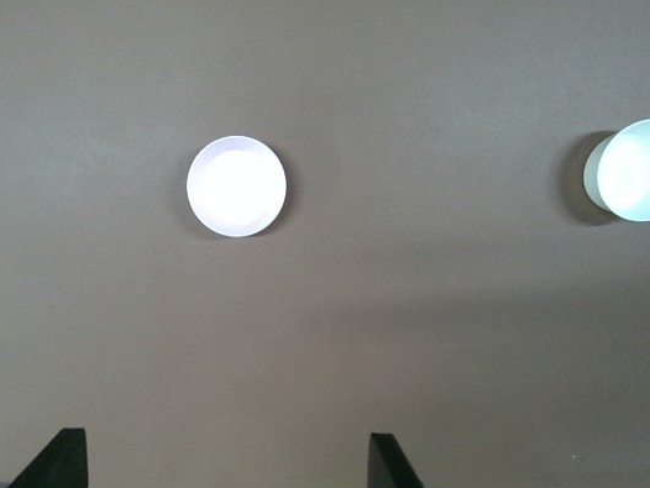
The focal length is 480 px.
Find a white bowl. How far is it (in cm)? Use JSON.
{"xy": [622, 173], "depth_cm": 58.2}
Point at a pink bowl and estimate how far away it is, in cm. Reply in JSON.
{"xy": [236, 185], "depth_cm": 60.7}
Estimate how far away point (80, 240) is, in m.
0.632
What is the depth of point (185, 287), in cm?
64.1
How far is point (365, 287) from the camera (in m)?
0.637
